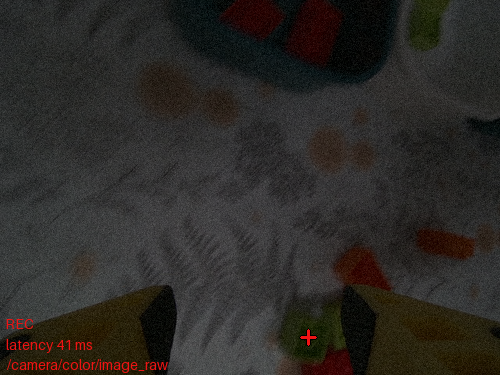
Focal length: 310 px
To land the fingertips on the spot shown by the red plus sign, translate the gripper 4.2 cm to the right, 13.9 cm down and 9.5 cm forward.
